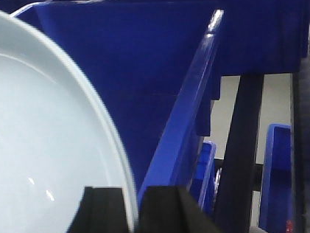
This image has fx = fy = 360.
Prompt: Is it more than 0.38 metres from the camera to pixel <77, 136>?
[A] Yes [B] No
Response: B

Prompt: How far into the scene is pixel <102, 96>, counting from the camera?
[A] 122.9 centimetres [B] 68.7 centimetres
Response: B

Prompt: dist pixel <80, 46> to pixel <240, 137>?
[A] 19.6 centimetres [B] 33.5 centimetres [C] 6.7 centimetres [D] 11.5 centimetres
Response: B

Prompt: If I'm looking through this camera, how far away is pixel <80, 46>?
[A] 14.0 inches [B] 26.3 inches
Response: B

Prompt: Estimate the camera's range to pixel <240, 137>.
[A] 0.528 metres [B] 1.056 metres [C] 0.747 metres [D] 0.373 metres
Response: A

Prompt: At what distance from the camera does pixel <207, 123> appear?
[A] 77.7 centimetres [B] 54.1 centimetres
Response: B

